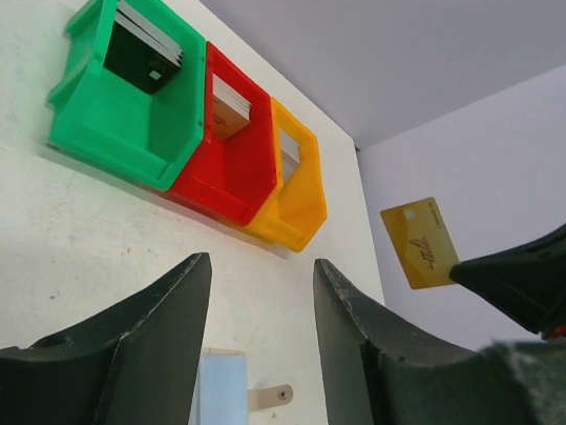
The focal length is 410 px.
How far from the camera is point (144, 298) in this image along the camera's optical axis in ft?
0.329

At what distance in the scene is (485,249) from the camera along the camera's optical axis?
2.703 ft

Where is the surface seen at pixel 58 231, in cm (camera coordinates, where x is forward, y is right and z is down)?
(33.4, -18.5, 1.6)

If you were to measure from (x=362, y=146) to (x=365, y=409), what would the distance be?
3.415 ft

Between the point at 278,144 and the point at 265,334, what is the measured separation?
9.38 inches

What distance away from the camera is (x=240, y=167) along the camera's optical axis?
0.527m

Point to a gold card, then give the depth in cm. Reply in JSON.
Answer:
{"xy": [420, 241], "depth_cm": 37.1}

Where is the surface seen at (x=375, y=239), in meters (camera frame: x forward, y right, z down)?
(0.968, 0.215, 0.063)

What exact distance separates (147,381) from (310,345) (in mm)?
532

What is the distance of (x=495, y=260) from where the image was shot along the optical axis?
0.339 metres

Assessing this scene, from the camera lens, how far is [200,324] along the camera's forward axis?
13.4cm

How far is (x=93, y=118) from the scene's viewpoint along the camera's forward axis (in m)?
0.397

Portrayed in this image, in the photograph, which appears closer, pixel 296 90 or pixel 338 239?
pixel 338 239

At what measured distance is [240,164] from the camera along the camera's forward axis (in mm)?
529

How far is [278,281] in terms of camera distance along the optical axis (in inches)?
22.47

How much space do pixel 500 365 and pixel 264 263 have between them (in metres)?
0.528

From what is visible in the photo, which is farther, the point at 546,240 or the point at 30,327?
the point at 546,240

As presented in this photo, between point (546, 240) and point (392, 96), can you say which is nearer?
point (546, 240)
